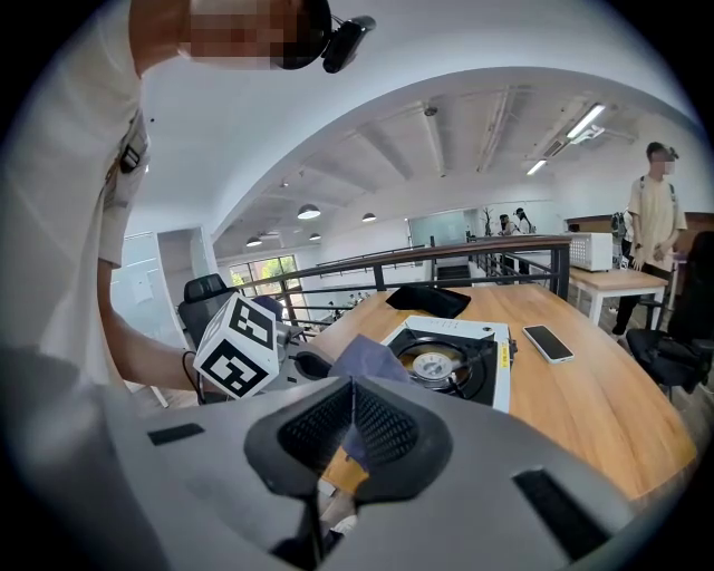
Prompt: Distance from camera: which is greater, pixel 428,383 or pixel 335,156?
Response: pixel 335,156

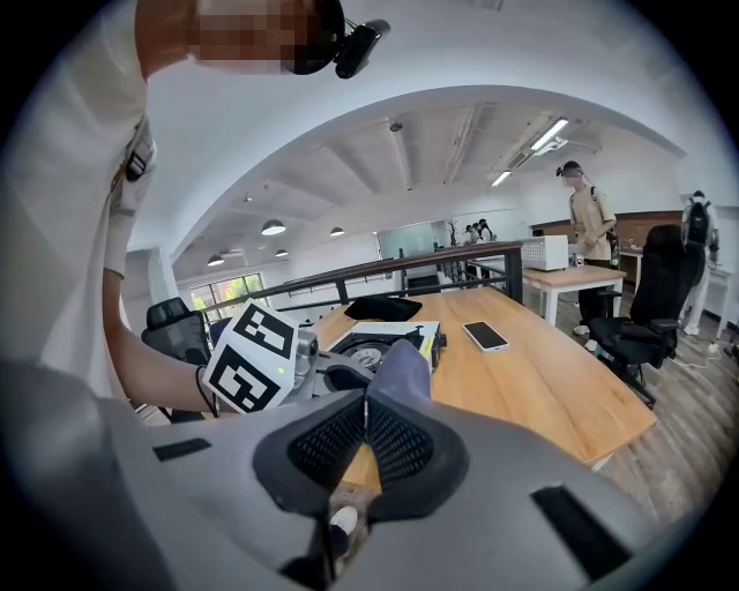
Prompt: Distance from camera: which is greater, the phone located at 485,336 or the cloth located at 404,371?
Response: the phone

